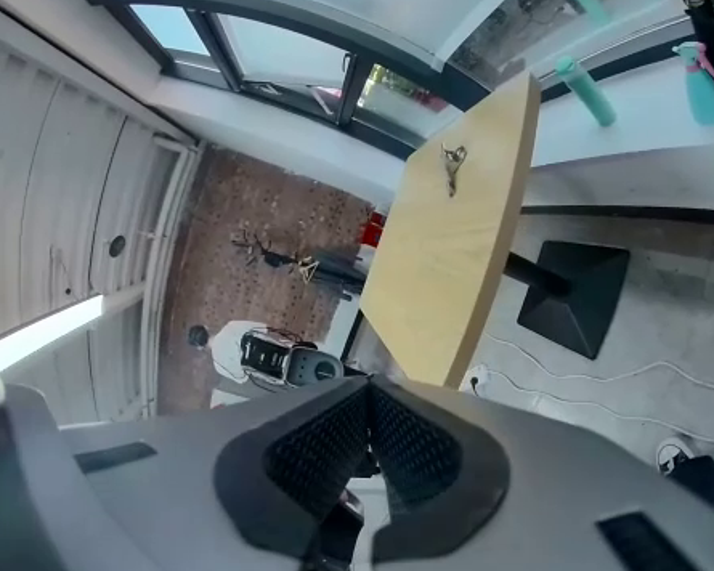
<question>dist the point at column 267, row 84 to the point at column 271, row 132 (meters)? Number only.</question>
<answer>0.379</answer>
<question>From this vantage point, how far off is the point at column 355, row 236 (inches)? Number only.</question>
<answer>119.1</answer>
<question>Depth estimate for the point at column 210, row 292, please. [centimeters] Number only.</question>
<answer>291.6</answer>
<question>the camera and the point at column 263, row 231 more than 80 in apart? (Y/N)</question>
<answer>Y</answer>
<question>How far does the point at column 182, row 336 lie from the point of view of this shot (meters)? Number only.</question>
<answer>2.987</answer>
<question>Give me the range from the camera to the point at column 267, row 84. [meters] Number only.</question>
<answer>1.403</answer>
